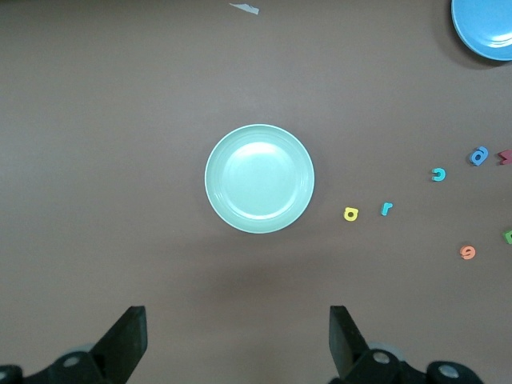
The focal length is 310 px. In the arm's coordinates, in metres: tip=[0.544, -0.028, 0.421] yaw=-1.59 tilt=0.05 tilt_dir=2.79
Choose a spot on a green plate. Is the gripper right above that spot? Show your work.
Green plate: pixel (259, 178)
Where the gripper would land: (257, 198)
Offset right in the picture ≈ 0.005 m
Offset up in the picture ≈ 0.037 m
Picture right, in the arm's axes = (cos(yaw), sin(yaw)) = (cos(-1.59), sin(-1.59)) = (-0.019, -1.000)
Picture up, in the arm's axes = (-sin(yaw), cos(yaw)) = (1.000, -0.019)
Move = offset right * picture right + offset up * picture up = 0.005 * (-0.019, -1.000) + 0.037 * (1.000, -0.019) = (0.037, -0.006) m
Goal = tip + move = (0.544, -0.028) + (0.037, -0.006) = (0.581, -0.034) m
Distance to move = sqrt(0.037^2 + (-0.006)^2) = 0.037 m
Lined up (within 0.02 m)? 0.037 >= 0.02, so no
